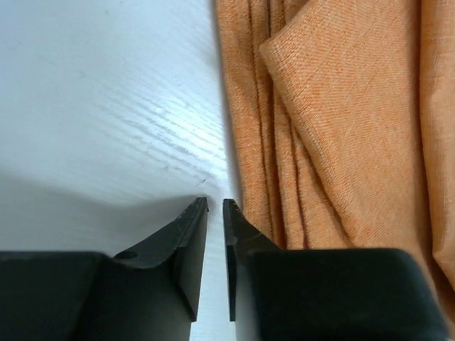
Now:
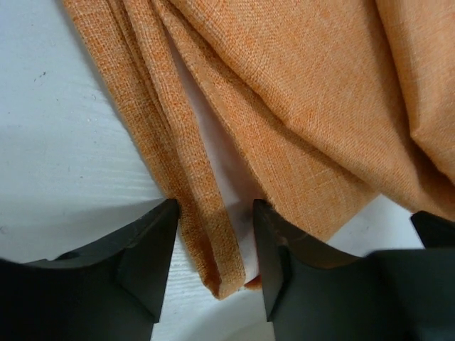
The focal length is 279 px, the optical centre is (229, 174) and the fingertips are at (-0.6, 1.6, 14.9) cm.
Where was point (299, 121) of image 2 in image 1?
[361, 238]
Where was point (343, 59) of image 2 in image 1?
[393, 188]
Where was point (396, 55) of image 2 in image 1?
[432, 192]
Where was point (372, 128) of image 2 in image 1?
[405, 244]
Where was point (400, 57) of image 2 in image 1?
[435, 195]
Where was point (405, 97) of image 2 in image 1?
[433, 225]
